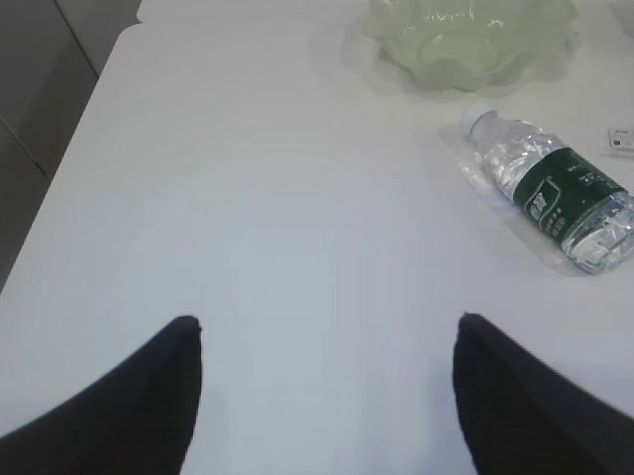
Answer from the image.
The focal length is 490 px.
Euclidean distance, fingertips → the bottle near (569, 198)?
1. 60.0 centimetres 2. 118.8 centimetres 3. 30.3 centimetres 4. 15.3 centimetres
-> 3. 30.3 centimetres
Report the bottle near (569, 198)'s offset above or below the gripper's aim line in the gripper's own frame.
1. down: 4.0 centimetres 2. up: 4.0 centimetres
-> 1. down: 4.0 centimetres
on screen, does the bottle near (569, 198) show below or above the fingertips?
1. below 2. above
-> 2. above
